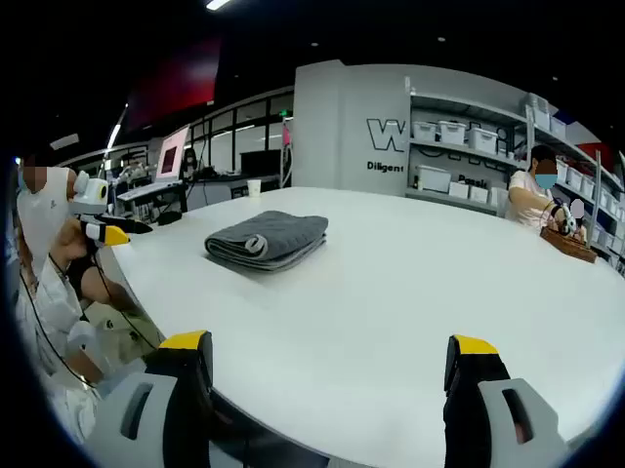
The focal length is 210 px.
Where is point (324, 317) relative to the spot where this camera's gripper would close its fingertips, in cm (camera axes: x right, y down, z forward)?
(-1.0, 3.2, 10.4)

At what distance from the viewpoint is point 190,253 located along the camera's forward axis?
37.7 cm

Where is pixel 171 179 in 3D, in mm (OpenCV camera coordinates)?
(-645, -268, 672)

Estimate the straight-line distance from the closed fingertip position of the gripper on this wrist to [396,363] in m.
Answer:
0.093

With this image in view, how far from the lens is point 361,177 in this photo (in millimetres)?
2808

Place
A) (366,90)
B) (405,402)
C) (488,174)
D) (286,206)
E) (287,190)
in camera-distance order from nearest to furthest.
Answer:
(405,402), (286,206), (287,190), (488,174), (366,90)

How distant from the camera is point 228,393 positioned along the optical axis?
0.415ft

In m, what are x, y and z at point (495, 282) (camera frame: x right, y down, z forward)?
(0.326, 0.075, 0.285)

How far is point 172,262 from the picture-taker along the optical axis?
0.330 m

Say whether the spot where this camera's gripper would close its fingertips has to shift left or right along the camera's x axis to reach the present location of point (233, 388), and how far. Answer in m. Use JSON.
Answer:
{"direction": "left", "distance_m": 0.088}

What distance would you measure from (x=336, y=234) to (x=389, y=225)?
0.614ft

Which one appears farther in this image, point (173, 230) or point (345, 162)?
point (345, 162)

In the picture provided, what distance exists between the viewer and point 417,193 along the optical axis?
2.099 metres

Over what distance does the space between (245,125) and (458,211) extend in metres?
4.540

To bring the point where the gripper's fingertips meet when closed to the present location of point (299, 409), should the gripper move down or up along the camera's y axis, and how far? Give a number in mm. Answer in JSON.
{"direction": "down", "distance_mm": 76}

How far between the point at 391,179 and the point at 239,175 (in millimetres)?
2194

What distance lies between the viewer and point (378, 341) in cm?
19.4

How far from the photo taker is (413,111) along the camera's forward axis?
214.4 cm

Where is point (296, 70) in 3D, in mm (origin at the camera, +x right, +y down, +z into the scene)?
(-425, -2714, 2386)

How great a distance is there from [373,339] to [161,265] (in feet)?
1.303

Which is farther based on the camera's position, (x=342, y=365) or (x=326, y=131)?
(x=326, y=131)

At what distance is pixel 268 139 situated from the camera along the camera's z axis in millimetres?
3744

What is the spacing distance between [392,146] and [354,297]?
2.771 metres

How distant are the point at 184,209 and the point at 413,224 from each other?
103.5 centimetres

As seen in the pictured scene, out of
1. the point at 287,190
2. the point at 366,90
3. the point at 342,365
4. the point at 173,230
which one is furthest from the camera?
the point at 366,90

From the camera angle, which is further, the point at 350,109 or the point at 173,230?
the point at 350,109

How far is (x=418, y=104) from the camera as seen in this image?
1.939 metres
